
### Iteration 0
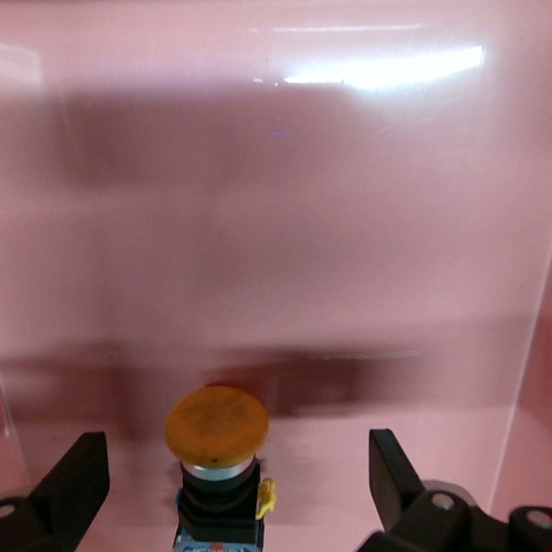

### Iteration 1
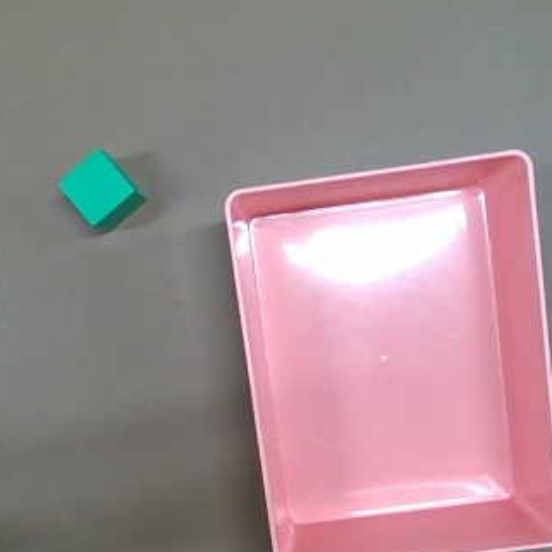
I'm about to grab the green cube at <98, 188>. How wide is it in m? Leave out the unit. 0.061
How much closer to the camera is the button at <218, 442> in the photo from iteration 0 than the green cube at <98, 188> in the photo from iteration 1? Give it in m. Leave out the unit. 0.416
